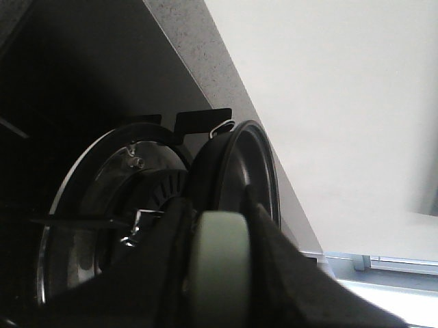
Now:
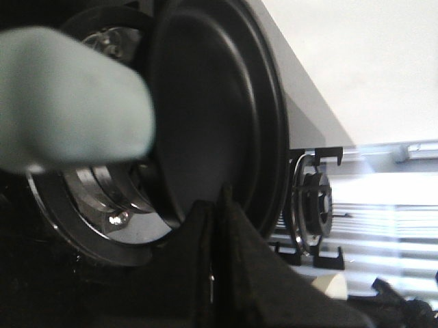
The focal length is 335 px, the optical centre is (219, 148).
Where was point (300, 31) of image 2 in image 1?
[289, 144]
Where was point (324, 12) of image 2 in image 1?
[313, 134]
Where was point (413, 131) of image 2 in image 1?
[379, 247]
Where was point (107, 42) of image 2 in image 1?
[133, 153]
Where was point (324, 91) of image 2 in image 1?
[301, 197]
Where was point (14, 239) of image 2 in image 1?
out of view
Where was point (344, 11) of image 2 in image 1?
[330, 136]
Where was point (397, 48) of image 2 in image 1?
[372, 173]
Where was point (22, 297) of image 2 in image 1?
out of view
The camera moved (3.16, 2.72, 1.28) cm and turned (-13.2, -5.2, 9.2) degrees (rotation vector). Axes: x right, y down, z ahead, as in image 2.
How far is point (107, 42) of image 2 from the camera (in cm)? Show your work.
Same point in image 1: (133, 153)
Lens distortion: small
With the camera's turn undone = (133, 153) rotated by (13.2, 5.2, -9.2) degrees = (159, 87)
Parallax in x = 159 − 107 = 52 px
Pixels from centre = 159 − 219 = -60 px
Depth = (focal length × move right − pixels from centre × move ahead) / parallax = (335 × 3.16 − (-60) × 1.28) / 52 = (1058.6 − (-76.8)) / 52 = 1135.4 / 52 = 21.8 cm
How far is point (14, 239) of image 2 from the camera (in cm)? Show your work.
Same point in image 1: out of view, so can't triangulate
Estimated depth ≈ 17.3 cm
